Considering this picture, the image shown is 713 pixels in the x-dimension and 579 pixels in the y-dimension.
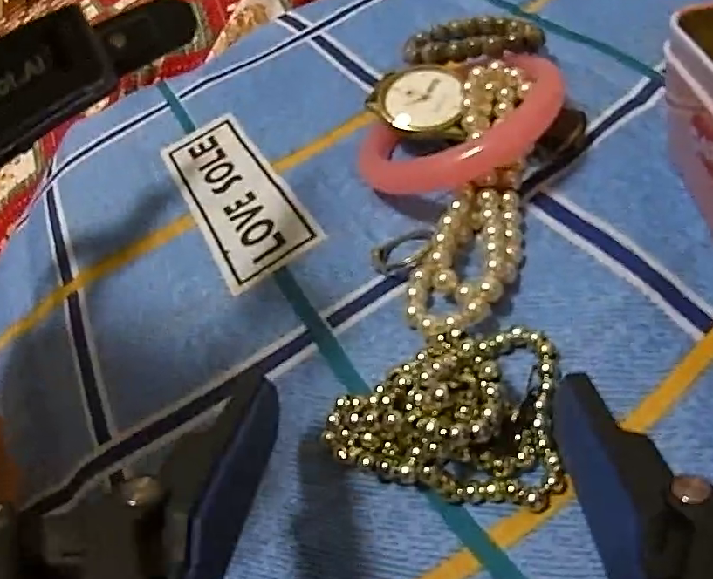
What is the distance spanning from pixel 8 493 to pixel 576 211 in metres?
0.18

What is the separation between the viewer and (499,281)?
0.459 feet

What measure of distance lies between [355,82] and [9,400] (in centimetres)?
19.9

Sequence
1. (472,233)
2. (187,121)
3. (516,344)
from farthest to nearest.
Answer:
(187,121)
(472,233)
(516,344)

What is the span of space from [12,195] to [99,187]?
15.2cm

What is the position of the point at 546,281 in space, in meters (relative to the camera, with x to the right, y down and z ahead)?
(0.051, -0.002, 0.139)

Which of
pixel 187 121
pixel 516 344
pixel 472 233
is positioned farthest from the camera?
pixel 187 121

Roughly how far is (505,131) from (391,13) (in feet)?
0.45

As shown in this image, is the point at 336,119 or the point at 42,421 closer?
the point at 42,421

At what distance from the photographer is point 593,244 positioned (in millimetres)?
140

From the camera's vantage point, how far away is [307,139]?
21.3 cm

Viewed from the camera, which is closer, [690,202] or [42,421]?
[690,202]

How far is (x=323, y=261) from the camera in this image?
0.17 metres

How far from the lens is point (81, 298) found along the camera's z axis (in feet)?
0.63

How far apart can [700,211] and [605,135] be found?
45 millimetres

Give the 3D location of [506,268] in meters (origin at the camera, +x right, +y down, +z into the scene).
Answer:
(0.040, -0.006, 0.141)

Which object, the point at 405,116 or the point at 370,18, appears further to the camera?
the point at 370,18

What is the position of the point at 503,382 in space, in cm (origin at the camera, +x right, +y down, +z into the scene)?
(3.5, 2.3, 12.5)

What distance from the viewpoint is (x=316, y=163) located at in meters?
0.20

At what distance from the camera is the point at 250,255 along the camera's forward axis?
18.3 centimetres

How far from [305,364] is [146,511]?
0.08 m

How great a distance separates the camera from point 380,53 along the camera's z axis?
9.16 inches

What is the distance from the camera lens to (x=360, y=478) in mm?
125
